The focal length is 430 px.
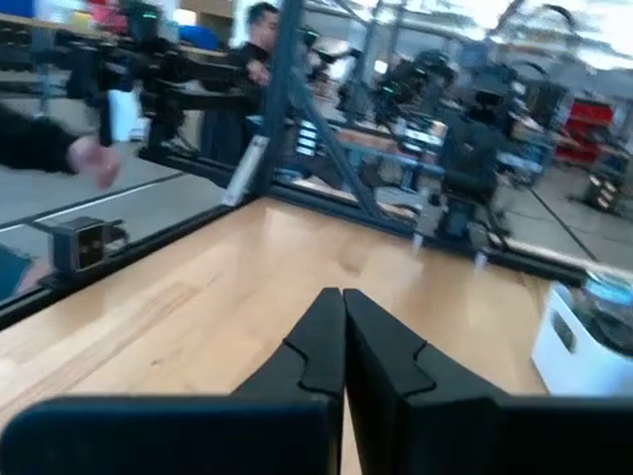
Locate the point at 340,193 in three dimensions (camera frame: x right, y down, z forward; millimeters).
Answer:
(47, -88, 852)

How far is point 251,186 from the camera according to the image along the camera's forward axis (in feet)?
2.597

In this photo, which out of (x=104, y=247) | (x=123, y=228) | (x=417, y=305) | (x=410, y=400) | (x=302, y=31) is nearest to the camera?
(x=410, y=400)

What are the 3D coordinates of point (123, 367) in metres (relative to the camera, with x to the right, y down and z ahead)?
(-0.151, 0.101, 0.330)

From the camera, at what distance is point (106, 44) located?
0.630 m

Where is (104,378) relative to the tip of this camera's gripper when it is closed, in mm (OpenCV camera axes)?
(-166, 87, 206)

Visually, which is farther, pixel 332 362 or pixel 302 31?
pixel 302 31

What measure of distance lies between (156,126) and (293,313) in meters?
0.576

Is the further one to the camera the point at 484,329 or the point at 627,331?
the point at 484,329

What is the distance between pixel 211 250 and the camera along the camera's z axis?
553 millimetres

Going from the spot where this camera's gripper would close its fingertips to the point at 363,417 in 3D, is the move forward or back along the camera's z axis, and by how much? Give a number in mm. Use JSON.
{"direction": "back", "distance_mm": 26}

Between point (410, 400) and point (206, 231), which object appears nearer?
point (410, 400)

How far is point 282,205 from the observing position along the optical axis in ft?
2.598

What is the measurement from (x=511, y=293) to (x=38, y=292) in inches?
23.33

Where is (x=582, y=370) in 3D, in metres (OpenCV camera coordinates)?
(0.225, 0.113, 0.369)

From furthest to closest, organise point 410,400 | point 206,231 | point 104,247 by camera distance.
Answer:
1. point 206,231
2. point 104,247
3. point 410,400

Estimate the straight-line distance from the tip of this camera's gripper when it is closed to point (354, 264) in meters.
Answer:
0.500

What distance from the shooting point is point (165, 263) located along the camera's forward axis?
49.9cm

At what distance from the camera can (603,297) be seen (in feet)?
1.324

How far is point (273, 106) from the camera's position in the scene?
757 mm

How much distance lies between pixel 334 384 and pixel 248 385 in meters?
0.012

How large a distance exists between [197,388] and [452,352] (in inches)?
10.43

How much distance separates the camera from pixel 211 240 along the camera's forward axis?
0.580 meters

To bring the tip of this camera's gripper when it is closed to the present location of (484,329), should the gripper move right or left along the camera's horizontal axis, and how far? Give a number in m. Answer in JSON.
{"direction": "right", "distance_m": 0.190}

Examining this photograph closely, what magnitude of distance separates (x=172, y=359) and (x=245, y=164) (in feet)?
1.534

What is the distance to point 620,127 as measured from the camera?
5005mm

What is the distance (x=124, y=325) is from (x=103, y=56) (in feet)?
1.503
